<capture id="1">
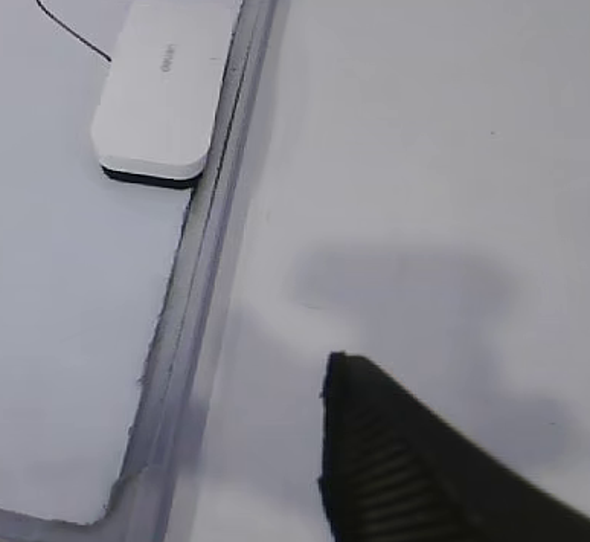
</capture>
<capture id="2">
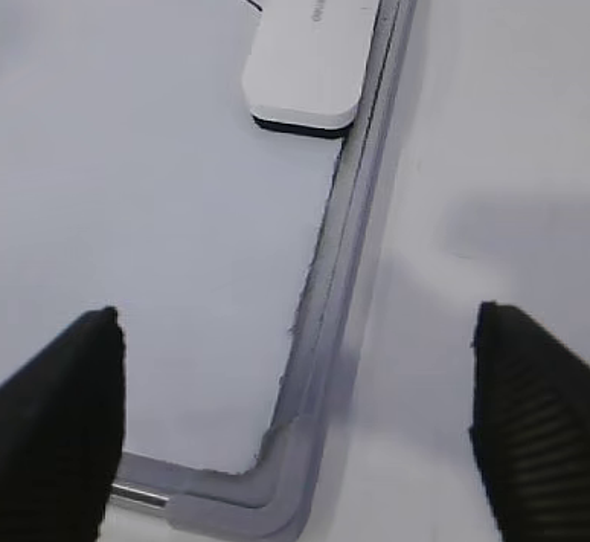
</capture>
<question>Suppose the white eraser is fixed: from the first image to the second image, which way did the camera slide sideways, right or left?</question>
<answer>Left</answer>
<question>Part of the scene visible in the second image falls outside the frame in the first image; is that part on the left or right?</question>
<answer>Left</answer>
